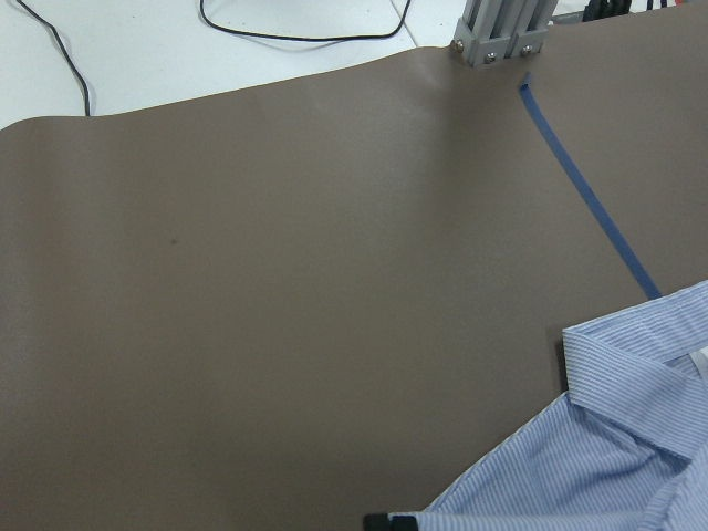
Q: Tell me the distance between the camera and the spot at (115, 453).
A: roughly 10.4 inches
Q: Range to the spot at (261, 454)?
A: roughly 10.5 inches
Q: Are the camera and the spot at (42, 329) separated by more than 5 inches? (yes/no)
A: yes
